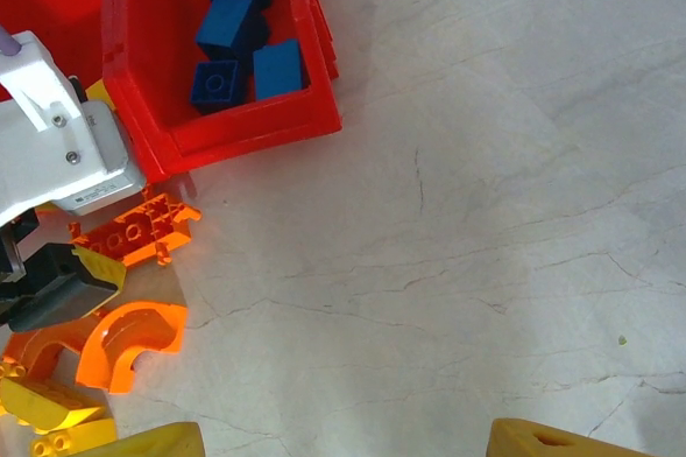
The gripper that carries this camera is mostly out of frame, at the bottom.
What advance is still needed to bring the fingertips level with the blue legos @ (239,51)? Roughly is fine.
Approximately 28 cm.
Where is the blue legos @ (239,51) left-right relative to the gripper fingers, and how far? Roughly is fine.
Left: 7 cm.
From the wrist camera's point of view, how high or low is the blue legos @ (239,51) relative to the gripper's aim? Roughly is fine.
Up: 7 cm.
